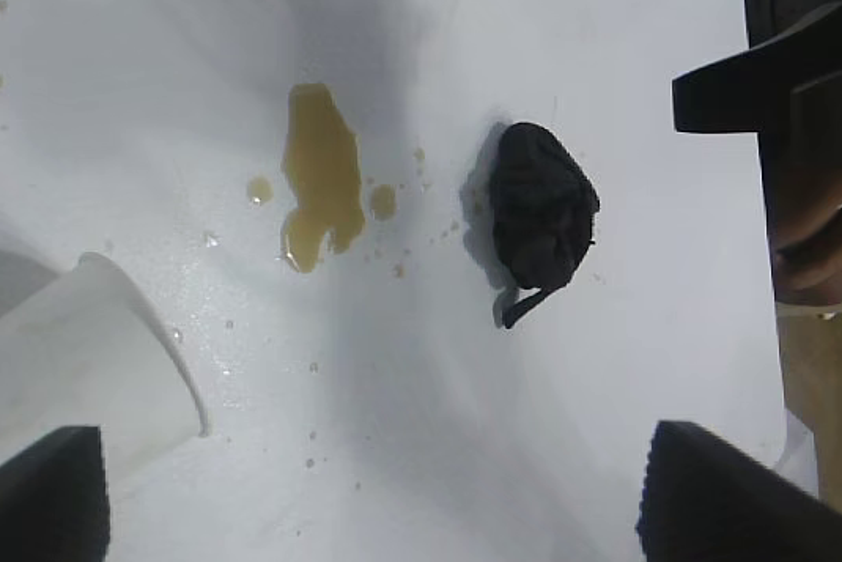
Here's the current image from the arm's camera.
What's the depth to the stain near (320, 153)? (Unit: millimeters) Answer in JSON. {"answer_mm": 370}
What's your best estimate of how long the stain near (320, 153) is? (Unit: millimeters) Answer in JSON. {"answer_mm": 71}
